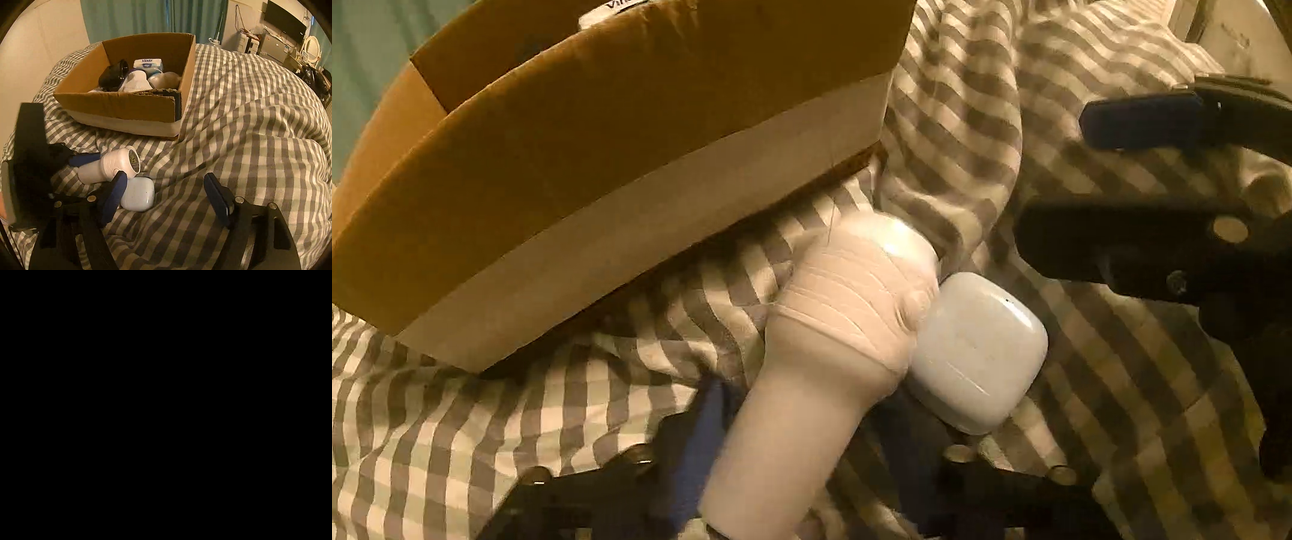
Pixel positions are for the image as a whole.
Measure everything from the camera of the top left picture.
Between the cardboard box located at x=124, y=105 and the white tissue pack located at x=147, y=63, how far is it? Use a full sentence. A straight line from the white tissue pack located at x=147, y=63 to the cardboard box located at x=124, y=105 would be 120 mm long.
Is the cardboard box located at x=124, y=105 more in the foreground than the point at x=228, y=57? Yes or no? Yes.
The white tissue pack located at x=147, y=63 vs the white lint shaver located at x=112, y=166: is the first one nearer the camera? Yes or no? No.
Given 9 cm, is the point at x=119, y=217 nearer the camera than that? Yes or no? No.
